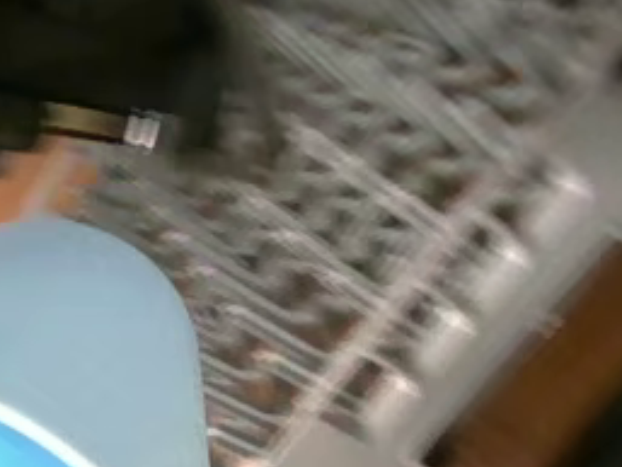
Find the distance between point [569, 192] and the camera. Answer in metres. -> Its depth is about 0.374 m.
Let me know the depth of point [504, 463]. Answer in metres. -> I'd estimate 0.400 m.
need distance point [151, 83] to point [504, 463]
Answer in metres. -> Roughly 0.256 m.
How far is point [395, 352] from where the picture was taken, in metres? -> 0.371 m or so.
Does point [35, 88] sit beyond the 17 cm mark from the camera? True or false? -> true
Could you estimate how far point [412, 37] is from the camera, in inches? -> I'd estimate 23.2 in.
